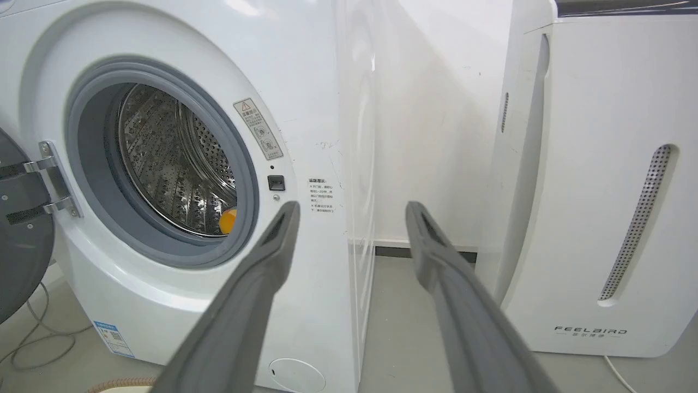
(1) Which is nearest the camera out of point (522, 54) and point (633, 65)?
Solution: Point (633, 65) sits closer.
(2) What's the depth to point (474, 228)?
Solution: It's 34.9 in away.
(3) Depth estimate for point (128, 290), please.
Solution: Roughly 19.9 in from the viewpoint.
